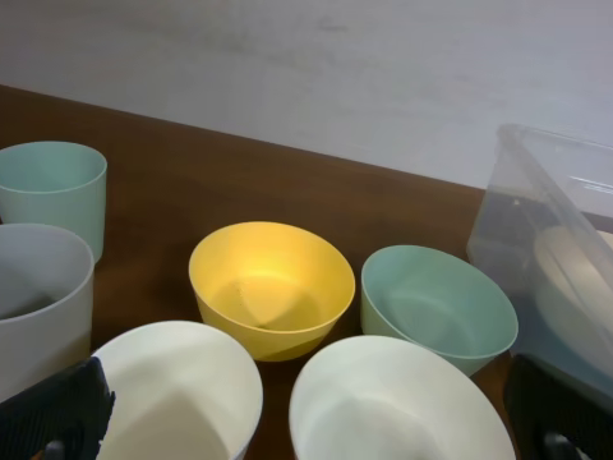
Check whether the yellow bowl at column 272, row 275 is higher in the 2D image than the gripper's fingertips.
Yes.
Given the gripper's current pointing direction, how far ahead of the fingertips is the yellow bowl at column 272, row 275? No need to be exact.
Close to 24 centimetres.
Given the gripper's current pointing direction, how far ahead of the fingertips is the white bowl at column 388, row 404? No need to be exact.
Close to 12 centimetres.
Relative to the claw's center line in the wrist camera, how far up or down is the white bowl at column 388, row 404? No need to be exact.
Looks like 15 centimetres down.
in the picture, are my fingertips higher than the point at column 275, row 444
Yes.
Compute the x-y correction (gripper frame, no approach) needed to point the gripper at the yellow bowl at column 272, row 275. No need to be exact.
Go 3 centimetres left and 12 centimetres down.
